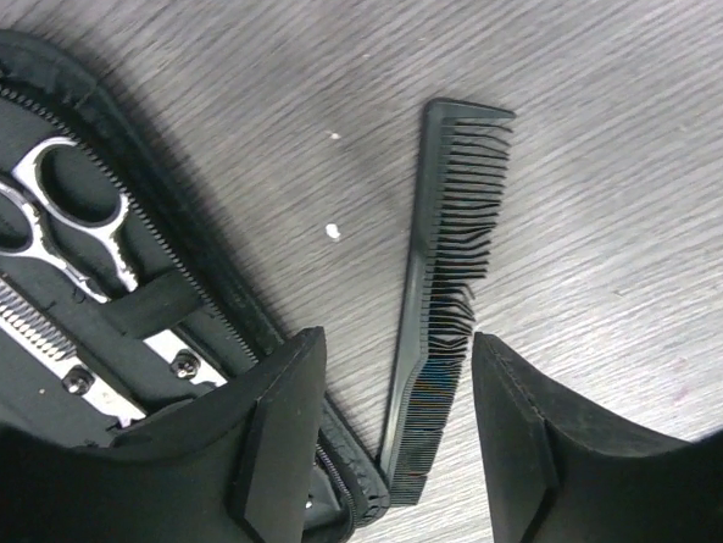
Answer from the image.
how far to the scissors from the fingertips
Tell me briefly.
Distance from the fingertips to the scissors: 10.6 cm.
